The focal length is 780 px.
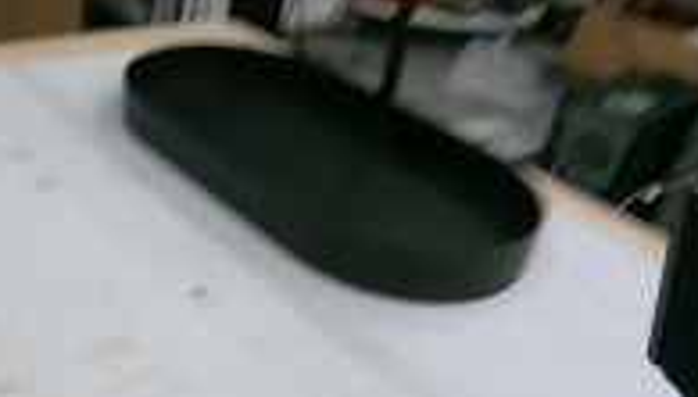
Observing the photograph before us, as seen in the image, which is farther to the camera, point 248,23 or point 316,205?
point 248,23

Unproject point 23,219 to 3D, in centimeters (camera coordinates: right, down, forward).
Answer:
(-16.7, 1.1, 38.0)

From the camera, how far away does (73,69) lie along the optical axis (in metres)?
0.56

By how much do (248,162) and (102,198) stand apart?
0.10 meters

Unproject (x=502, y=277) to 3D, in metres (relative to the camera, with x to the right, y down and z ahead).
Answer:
(0.073, 0.039, 0.401)

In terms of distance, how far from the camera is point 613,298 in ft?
1.40

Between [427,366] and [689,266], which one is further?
[427,366]

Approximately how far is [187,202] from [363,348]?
0.460 ft

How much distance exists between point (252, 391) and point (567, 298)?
18.4 cm

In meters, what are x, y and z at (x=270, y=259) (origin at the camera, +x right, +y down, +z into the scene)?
(-0.041, 0.031, 0.394)

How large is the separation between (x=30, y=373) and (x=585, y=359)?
24.5 centimetres

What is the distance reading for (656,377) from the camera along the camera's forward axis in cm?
37.4

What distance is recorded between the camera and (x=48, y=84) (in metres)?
0.53

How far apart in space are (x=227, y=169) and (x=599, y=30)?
257.6cm

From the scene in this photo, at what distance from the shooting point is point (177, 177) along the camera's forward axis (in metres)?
0.45

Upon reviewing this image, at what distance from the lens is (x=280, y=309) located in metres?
0.36

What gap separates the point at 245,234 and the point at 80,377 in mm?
136

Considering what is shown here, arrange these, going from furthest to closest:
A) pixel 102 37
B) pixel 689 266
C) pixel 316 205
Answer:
pixel 102 37 > pixel 316 205 > pixel 689 266

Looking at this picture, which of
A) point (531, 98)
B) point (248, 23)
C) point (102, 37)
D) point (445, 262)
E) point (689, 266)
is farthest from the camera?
point (531, 98)

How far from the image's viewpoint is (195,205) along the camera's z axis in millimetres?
424

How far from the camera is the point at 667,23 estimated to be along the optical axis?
2884 millimetres

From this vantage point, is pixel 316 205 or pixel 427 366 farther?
pixel 316 205

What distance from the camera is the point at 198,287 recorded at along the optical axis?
0.36m
